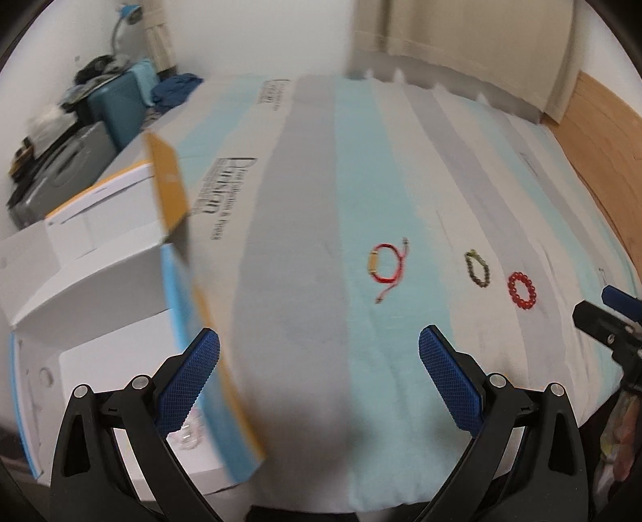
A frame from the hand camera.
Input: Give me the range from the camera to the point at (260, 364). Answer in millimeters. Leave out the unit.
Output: 274
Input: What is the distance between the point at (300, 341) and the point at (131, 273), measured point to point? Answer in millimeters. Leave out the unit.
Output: 220
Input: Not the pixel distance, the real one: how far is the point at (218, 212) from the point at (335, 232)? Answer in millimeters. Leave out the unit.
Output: 214
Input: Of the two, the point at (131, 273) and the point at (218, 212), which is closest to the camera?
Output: point at (131, 273)
